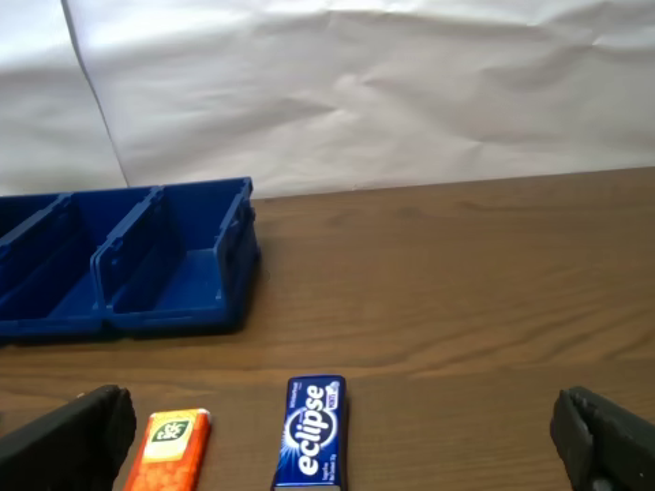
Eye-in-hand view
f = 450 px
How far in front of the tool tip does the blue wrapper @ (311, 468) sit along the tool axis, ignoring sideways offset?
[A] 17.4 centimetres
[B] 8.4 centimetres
[B] 8.4 centimetres
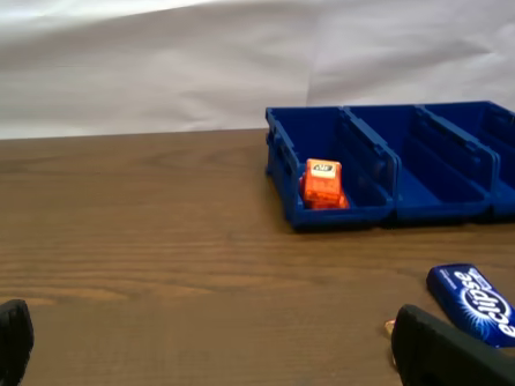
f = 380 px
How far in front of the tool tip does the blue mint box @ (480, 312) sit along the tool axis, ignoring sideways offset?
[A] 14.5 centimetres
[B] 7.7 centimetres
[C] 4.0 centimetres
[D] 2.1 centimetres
[A] 14.5 centimetres
